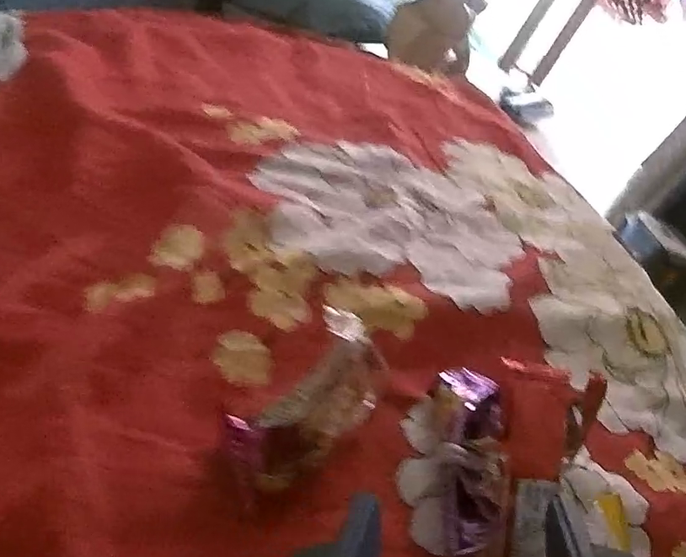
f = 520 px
how far away is the red flowered bedspread at (x=48, y=543) from the camera in this shot
10.1 centimeters
how far away is the purple wrapper at (x=470, y=468) from the camera in this shot
15.8 centimeters
how far away is point (x=351, y=391) from the camera in this shot
17.0 centimeters
how far away is point (x=324, y=97) from the camera in this shot
40.2 centimeters
how far away is point (x=376, y=72) from the camera in this shot
49.1 centimeters
how far away is point (x=336, y=134) from the camera in this shot
35.0 centimeters
